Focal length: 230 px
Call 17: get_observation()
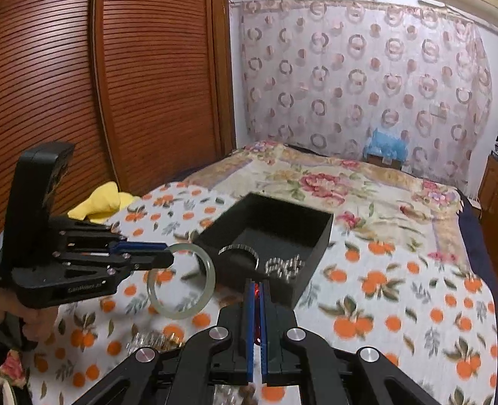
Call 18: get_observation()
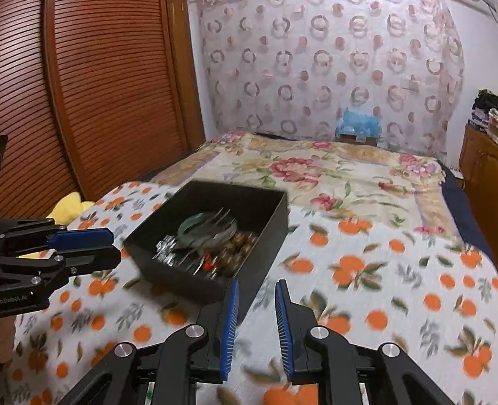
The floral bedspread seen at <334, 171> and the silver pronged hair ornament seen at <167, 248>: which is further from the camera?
The floral bedspread.

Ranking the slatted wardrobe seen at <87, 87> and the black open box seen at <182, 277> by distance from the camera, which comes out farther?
The slatted wardrobe.

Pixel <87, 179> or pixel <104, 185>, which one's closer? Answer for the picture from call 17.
Pixel <104, 185>.

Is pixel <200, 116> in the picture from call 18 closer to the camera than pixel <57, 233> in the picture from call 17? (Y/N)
N.

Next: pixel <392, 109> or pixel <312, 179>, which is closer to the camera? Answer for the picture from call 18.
Pixel <312, 179>.

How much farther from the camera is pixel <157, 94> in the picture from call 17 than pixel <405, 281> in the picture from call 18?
78.4cm.

